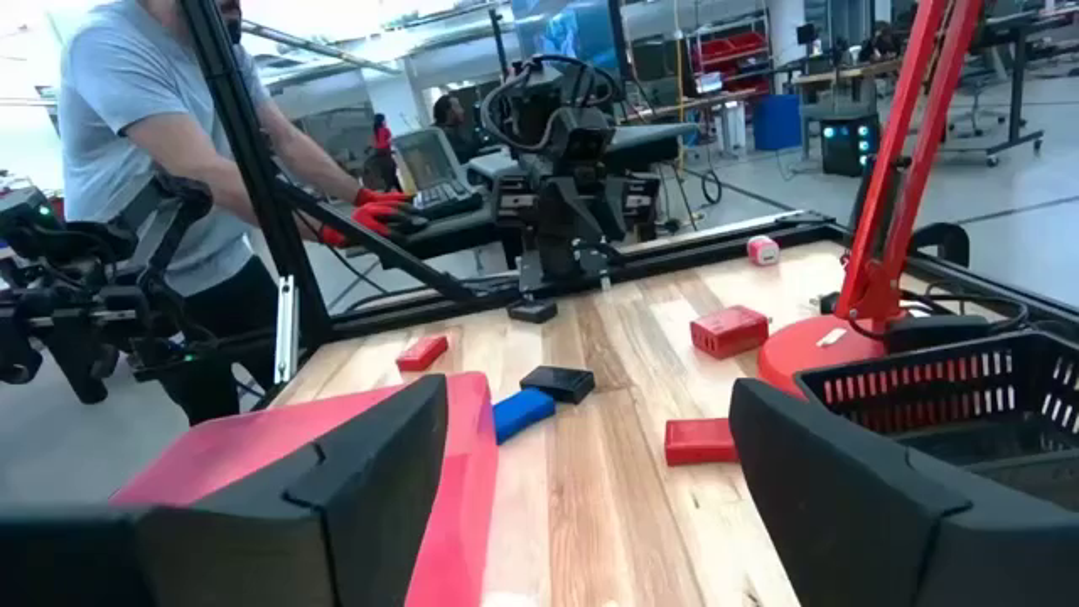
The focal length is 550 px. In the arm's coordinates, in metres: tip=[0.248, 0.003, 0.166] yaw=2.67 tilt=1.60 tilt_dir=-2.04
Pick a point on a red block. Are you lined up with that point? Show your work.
Red block: at (729, 331)
Where the gripper would land, going straight down: below the picture
Gap right in the picture: about 0.129 m
Gap up in the picture: about 0.369 m
Picture right, in the arm's axes = (cos(yaw), sin(yaw)) = (cos(2.67), sin(2.67)) = (-0.891, 0.454)
Picture up, in the arm's axes = (-sin(yaw), cos(yaw)) = (-0.454, -0.891)
Move = gap right * picture right + gap up * picture up = 0.129 * (-0.891, 0.454) + 0.369 * (-0.454, -0.891) = (-0.282, -0.270) m
Target = tip + move = (0.248, 0.003) + (-0.282, -0.270) = (-0.034, -0.267) m
Distance to move = sqrt((-0.282)^2 + (-0.270)^2) = 0.390 m
Lined up (within 0.02 m)? 0.390 >= 0.02, so no
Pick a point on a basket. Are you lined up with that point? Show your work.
Basket: at (971, 402)
Where the gripper would land, going straight down: below the picture
Gap right in the picture: about 0.234 m
Gap up in the picture: about 0.213 m
Picture right, in the arm's axes = (cos(yaw), sin(yaw)) = (cos(2.67), sin(2.67)) = (-0.891, 0.454)
Picture up, in the arm's axes = (-sin(yaw), cos(yaw)) = (-0.454, -0.891)
Move = gap right * picture right + gap up * picture up = 0.234 * (-0.891, 0.454) + 0.213 * (-0.454, -0.891) = (-0.305, -0.084) m
Target = tip + move = (0.248, 0.003) + (-0.305, -0.084) = (-0.057, -0.081) m
Distance to move = sqrt((-0.305)^2 + (-0.084)^2) = 0.316 m
Lined up (within 0.02 m)? 0.316 >= 0.02, so no
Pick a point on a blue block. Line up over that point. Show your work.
Blue block: at (526, 407)
Where the gripper would land, going straight down: below the picture
Gap right in the picture: about -0.062 m
Gap up in the picture: about 0.317 m
Picture right, in the arm's axes = (cos(yaw), sin(yaw)) = (cos(2.67), sin(2.67)) = (-0.891, 0.454)
Picture up, in the arm's axes = (-sin(yaw), cos(yaw)) = (-0.454, -0.891)
Move = gap right * picture right + gap up * picture up = -0.062 * (-0.891, 0.454) + 0.317 * (-0.454, -0.891) = (-0.089, -0.311) m
Target = tip + move = (0.248, 0.003) + (-0.089, -0.311) = (0.159, -0.308) m
Distance to move = sqrt((-0.089)^2 + (-0.311)^2) = 0.323 m
Lined up to begin with (within 0.02 m)? 0.323 >= 0.02, so no
